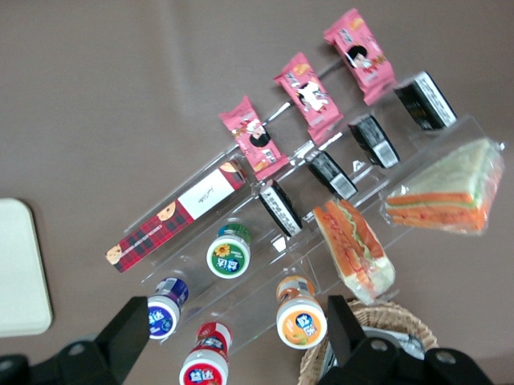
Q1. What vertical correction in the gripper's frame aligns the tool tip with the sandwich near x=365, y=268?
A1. Down 1.6 in.

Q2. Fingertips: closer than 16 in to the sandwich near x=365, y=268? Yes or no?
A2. Yes.

